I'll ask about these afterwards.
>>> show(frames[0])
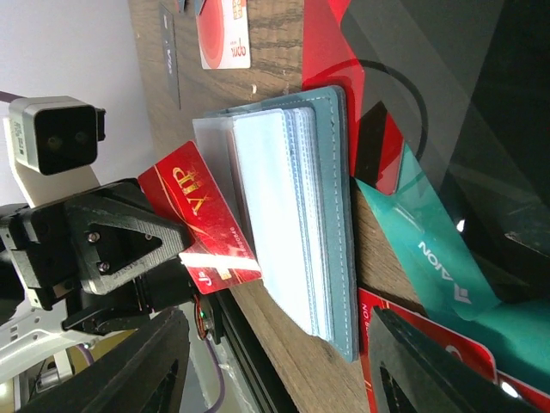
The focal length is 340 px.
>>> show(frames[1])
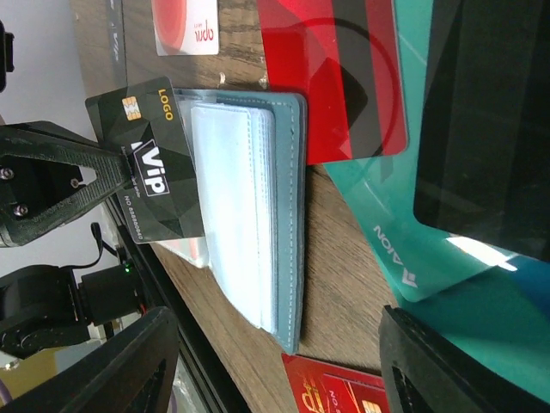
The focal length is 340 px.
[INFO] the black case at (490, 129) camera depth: 6.3 cm
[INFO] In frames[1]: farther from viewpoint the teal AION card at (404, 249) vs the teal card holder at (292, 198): The teal card holder
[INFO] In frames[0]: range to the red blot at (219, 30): 19.2 cm
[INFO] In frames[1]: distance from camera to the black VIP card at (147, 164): 18.2 cm
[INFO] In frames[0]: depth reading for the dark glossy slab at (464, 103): 7.0 cm
